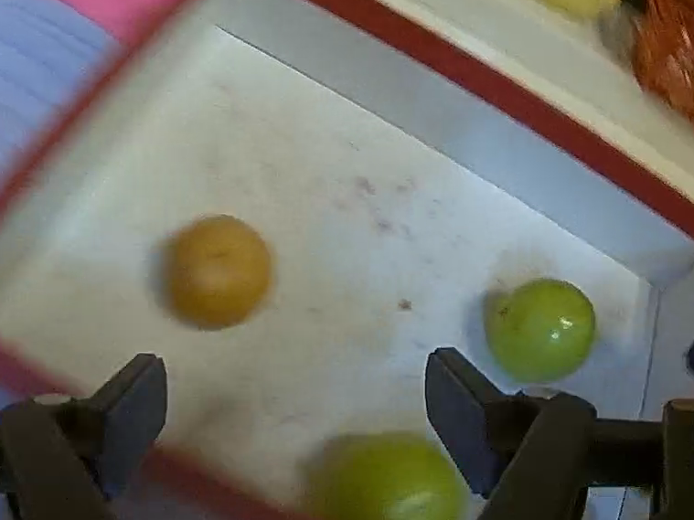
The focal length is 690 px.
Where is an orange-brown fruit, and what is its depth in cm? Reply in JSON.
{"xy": [218, 270], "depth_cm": 25.2}
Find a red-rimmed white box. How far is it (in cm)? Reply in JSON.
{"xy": [477, 75], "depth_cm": 31.4}
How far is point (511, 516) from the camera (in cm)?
6.7
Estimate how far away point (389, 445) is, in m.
0.23
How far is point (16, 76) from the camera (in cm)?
31.2
